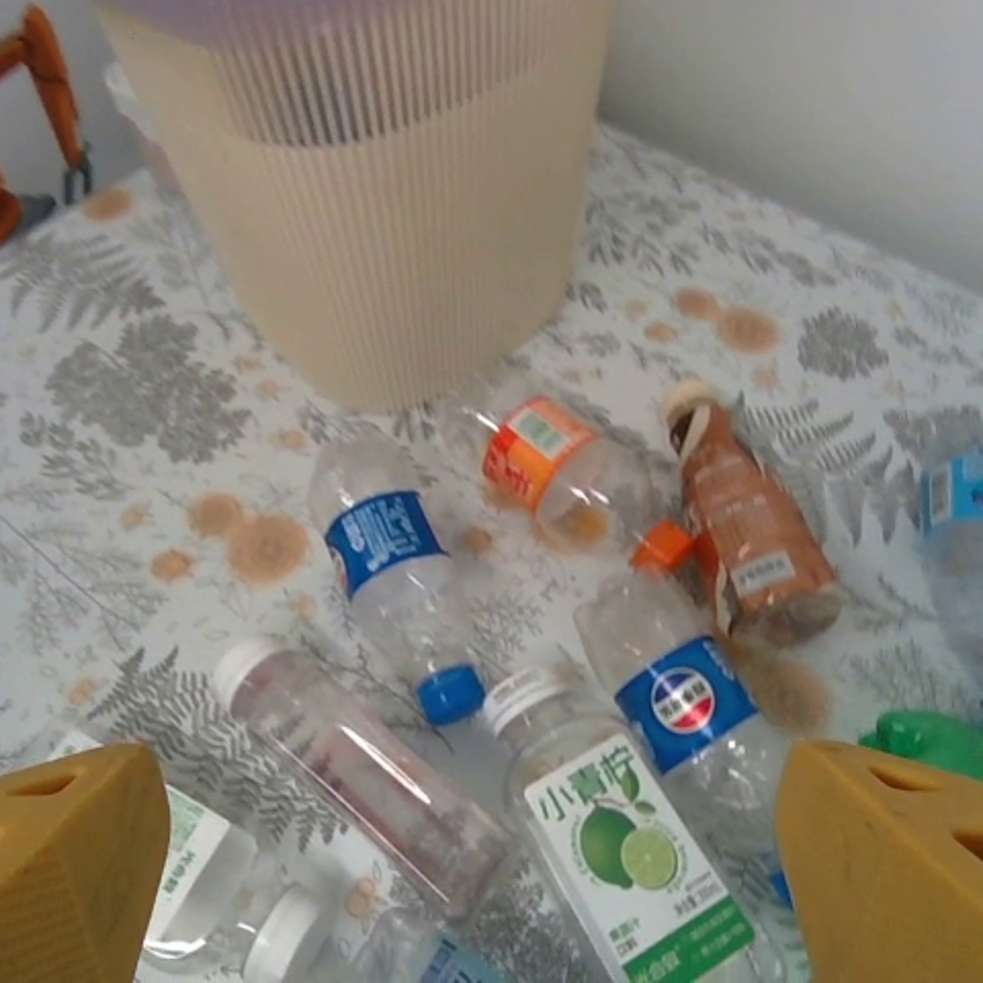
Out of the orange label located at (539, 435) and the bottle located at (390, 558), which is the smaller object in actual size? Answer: The orange label.
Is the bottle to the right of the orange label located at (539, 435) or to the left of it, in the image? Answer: Left.
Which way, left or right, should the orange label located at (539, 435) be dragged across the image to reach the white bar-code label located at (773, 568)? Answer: Right.
